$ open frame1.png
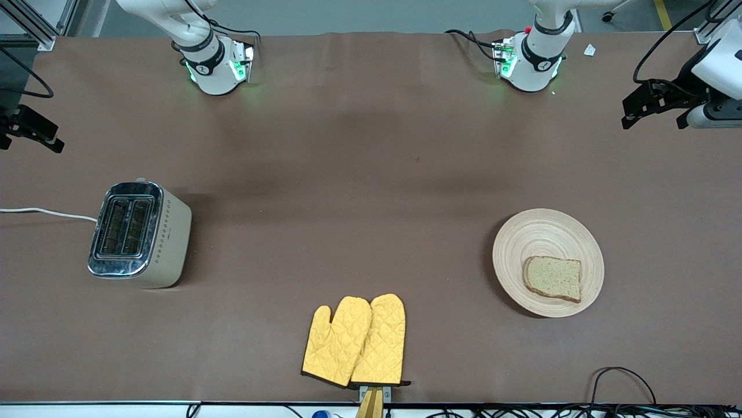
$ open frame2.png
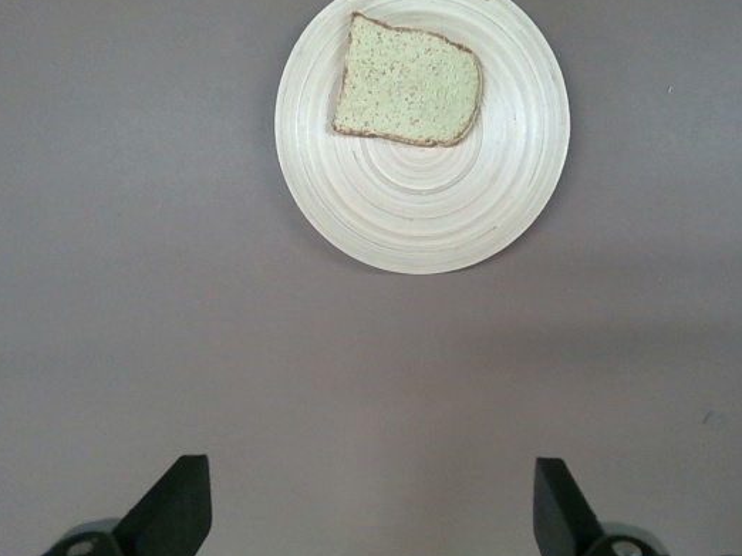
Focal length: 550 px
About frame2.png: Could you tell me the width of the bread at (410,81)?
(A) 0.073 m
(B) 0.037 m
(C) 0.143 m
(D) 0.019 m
C
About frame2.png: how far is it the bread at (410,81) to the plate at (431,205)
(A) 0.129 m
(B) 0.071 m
A
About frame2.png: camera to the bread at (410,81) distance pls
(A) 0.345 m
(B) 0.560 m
B
